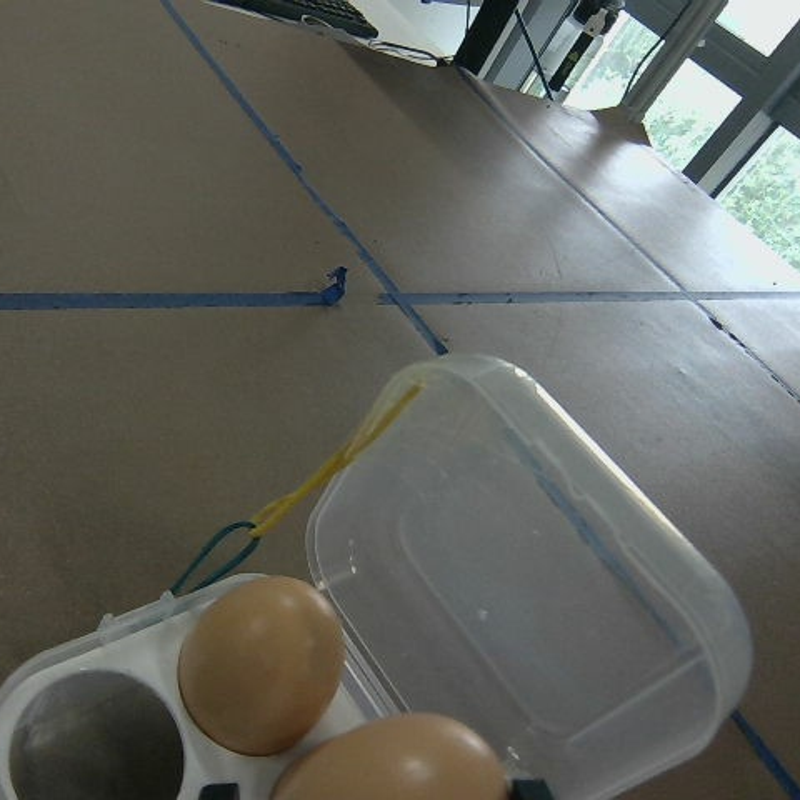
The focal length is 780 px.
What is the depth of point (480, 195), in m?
0.674
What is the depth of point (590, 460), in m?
0.163
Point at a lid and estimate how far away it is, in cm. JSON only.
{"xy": [510, 587], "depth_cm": 21.4}
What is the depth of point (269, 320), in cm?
40.0
